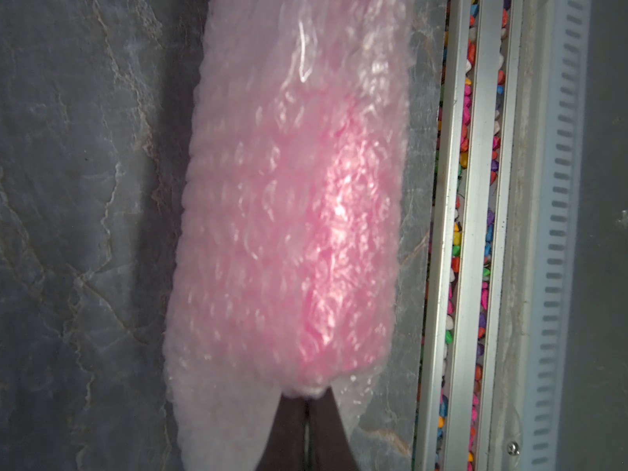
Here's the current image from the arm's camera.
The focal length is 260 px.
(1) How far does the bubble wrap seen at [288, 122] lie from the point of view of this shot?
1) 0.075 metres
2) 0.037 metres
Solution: 1) 0.075 metres
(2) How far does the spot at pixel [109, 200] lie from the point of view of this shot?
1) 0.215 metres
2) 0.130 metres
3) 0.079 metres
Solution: 2) 0.130 metres
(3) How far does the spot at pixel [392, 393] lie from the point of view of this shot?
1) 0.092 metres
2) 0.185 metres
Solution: 2) 0.185 metres
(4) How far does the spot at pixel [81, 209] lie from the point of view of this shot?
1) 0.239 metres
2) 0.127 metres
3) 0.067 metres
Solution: 2) 0.127 metres
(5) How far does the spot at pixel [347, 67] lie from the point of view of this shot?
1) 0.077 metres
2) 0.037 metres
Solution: 1) 0.077 metres
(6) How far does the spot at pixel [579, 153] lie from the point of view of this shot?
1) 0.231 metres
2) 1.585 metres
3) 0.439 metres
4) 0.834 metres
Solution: 1) 0.231 metres
